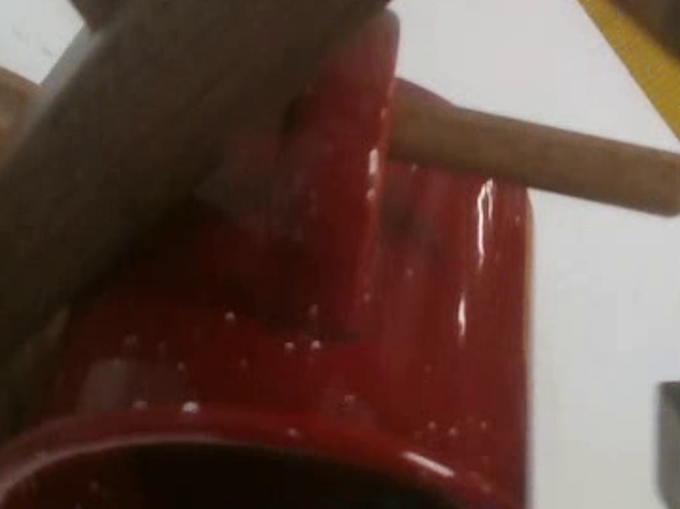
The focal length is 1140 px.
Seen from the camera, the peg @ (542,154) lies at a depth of 152 millimeters.
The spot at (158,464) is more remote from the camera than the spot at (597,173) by 67 millimeters.
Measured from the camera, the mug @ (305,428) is 156 millimeters away.
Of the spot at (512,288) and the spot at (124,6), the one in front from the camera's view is the spot at (124,6).
